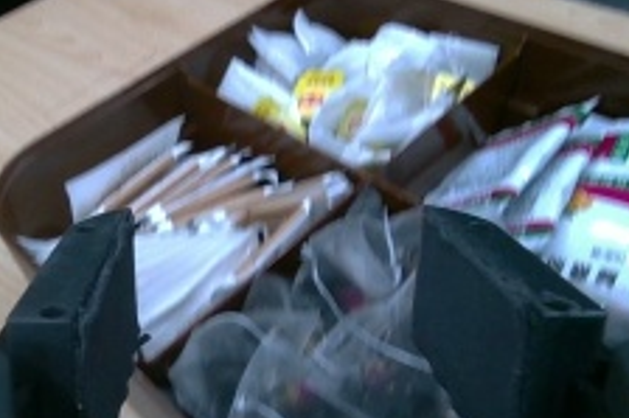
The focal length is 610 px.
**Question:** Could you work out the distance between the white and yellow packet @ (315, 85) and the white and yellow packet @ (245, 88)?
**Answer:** Just about 3.6 centimeters.

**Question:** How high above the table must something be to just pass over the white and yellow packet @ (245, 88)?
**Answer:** It reaches 5.2 centimeters.

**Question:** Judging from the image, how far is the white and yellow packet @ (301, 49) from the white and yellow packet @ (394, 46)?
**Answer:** 5.0 centimeters or so.

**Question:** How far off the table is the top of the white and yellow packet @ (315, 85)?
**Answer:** Its top is 5.1 centimeters up.

